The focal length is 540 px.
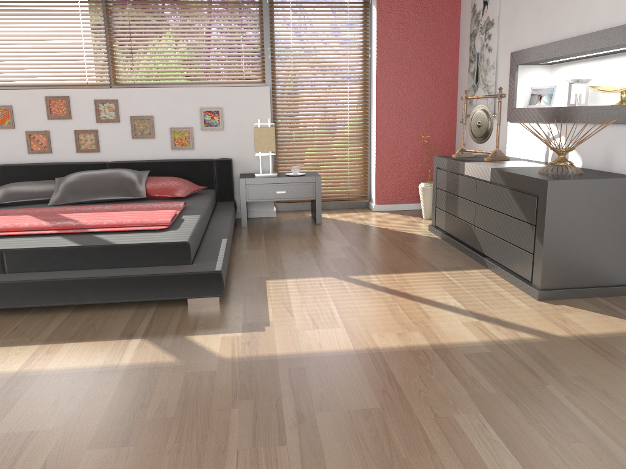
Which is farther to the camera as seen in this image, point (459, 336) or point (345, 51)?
point (345, 51)

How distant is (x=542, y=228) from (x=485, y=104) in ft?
7.07

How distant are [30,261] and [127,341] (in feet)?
2.67

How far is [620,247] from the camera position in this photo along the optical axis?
275 cm

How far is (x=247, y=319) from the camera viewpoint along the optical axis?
2555 millimetres

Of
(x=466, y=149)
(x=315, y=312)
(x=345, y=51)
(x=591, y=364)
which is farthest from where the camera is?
(x=345, y=51)

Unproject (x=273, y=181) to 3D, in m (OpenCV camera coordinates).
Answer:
(-0.34, -0.45, 4.64)

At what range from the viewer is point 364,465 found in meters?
1.48

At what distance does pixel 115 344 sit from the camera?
230cm

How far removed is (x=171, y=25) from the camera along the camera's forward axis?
4969 mm

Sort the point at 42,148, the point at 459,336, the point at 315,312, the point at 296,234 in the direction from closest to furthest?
1. the point at 459,336
2. the point at 315,312
3. the point at 296,234
4. the point at 42,148

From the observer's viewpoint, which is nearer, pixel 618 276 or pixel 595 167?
pixel 618 276

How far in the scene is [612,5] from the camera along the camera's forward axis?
9.66 ft

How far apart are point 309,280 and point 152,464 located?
1.74 meters

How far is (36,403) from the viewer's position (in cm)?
184

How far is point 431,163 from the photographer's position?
210 inches

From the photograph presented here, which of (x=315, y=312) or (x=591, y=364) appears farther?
(x=315, y=312)

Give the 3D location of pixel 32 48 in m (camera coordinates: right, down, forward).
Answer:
(-2.52, -1.67, 4.86)

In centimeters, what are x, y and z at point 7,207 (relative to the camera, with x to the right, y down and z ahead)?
(-226, -20, 400)

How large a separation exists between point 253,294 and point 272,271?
1.46ft

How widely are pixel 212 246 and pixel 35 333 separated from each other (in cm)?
108

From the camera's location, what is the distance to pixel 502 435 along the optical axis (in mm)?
1606

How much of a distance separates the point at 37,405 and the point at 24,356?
1.49 feet
